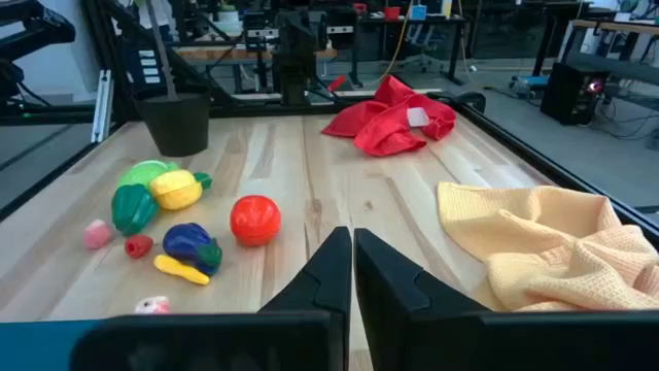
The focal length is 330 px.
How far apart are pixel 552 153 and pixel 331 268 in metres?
3.047

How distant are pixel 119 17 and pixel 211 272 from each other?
22.29 inches

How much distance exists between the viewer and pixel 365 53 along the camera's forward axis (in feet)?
15.161

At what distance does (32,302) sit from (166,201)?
150 mm

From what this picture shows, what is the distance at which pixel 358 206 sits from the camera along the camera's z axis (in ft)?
1.402

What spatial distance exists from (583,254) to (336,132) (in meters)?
0.432

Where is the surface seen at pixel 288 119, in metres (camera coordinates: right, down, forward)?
(-0.080, -0.138, 0.718)

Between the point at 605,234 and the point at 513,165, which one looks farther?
the point at 513,165

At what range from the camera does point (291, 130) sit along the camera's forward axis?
0.658 meters

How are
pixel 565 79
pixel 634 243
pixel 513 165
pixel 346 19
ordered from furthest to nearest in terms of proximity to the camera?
1. pixel 565 79
2. pixel 346 19
3. pixel 513 165
4. pixel 634 243

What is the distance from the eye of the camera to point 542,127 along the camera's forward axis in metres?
3.023

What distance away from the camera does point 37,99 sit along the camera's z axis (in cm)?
74.3

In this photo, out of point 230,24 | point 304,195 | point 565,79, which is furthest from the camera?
point 565,79

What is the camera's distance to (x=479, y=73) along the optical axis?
4834 mm

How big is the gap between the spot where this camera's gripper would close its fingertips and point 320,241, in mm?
263

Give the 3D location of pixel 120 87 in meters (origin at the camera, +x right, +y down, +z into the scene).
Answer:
(-0.414, -0.196, 0.673)

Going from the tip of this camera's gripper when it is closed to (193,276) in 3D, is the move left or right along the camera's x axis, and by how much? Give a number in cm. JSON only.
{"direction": "left", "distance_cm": 13.4}

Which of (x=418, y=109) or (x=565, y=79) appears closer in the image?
(x=418, y=109)

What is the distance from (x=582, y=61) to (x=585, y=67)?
0.705ft

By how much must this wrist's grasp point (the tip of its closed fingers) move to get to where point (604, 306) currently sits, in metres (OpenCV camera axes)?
(0.181, 0.065, 0.119)

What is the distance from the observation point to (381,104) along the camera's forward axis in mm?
648

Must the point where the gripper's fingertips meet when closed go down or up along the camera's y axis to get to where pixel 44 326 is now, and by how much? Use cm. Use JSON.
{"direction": "down", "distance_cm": 6.7}

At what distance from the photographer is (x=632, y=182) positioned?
84.64 inches

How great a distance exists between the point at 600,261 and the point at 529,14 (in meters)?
5.457

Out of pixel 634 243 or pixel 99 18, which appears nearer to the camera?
pixel 634 243

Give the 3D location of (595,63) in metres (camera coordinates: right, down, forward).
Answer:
(2.469, -1.104, 3.046)

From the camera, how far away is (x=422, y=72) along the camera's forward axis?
15.205 ft
